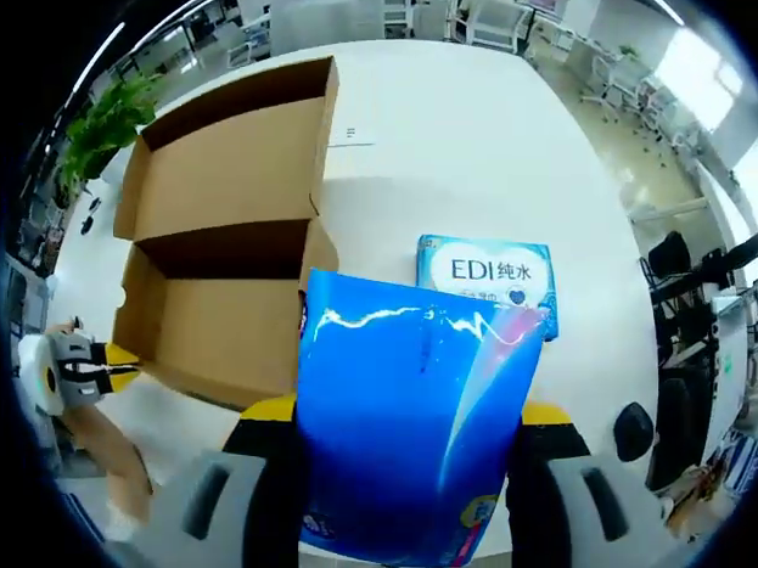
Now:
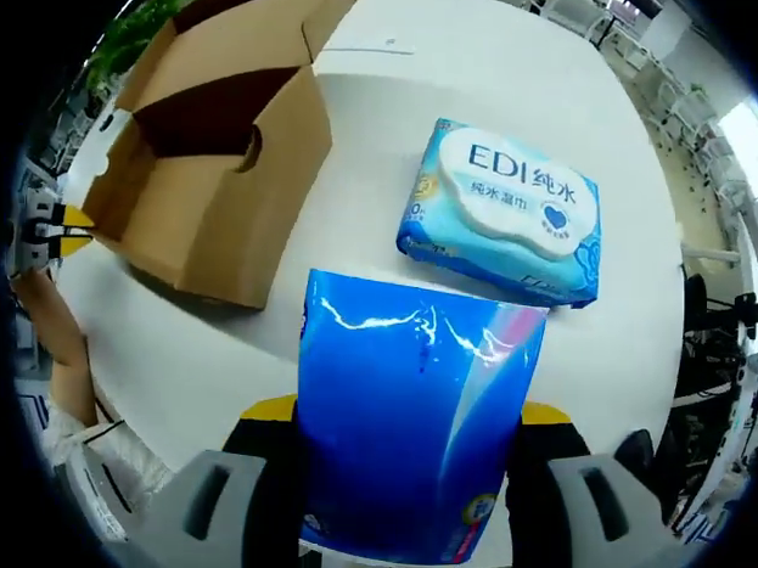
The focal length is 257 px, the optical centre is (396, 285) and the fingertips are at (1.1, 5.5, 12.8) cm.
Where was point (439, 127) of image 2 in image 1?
[424, 244]
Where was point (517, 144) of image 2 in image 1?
[483, 242]
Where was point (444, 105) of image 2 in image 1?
[419, 203]
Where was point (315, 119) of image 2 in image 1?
[330, 258]
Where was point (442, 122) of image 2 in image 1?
[425, 238]
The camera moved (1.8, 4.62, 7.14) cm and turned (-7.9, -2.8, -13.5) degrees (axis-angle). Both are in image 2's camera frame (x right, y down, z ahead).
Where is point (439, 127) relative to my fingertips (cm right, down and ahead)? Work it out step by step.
Same point in image 1: (424, 244)
Lens distortion: too large to triangulate
Depth ≈ 14.3 cm
Right of the camera ≈ 2.8 cm
Down from the camera ≈ -10.4 cm
From the fingertips = (right, down, depth) - fingertips = (2.8, -10.4, 14.3) - (1.1, 5.5, 12.8) = (1.7, -15.9, 1.5) cm
Between the fingers? no
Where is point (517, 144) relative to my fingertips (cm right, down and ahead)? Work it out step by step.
Same point in image 1: (483, 242)
Lens distortion: too large to triangulate
Depth ≈ 13.3 cm
Right of the camera ≈ 7.8 cm
Down from the camera ≈ -9.1 cm
From the fingertips = (right, down, depth) - fingertips = (7.8, -9.1, 13.3) - (1.1, 5.5, 12.8) = (6.7, -14.6, 0.5) cm
Between the fingers? no
